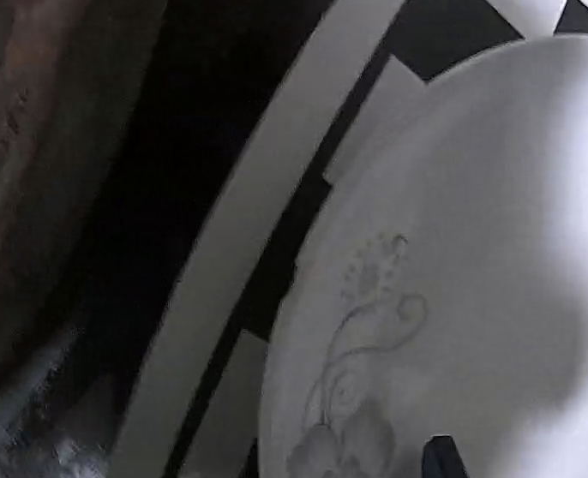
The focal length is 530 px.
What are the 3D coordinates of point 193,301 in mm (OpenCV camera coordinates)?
(-26, 15, 130)

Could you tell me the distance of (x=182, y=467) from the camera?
0.13m

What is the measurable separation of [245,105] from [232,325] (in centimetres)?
5.7

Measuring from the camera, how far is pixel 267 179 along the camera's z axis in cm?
13.5

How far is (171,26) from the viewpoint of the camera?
0.14 m

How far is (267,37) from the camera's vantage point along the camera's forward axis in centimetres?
13.8

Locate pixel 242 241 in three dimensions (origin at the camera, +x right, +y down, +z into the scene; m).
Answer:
(-0.013, 0.000, 0.133)

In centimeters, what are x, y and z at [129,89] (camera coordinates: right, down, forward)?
(-4.5, -4.1, 13.4)

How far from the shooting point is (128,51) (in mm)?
135

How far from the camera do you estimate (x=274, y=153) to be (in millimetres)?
136

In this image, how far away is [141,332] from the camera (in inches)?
5.05

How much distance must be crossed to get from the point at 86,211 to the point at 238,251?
0.04 metres

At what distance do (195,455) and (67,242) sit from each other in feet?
0.21

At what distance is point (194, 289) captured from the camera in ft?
0.43

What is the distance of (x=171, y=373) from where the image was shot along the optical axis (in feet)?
0.42

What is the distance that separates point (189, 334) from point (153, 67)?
0.239ft

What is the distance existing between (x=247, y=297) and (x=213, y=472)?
47 mm

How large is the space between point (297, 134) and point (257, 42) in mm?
29
